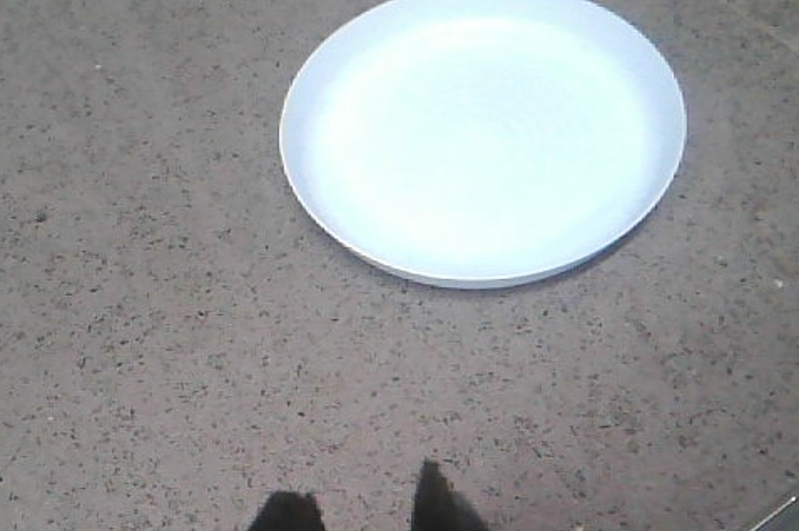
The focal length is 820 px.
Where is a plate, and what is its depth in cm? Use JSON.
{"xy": [475, 141], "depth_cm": 38.7}
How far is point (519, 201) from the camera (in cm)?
36.7
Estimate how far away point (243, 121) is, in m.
0.41
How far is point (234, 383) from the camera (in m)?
0.34
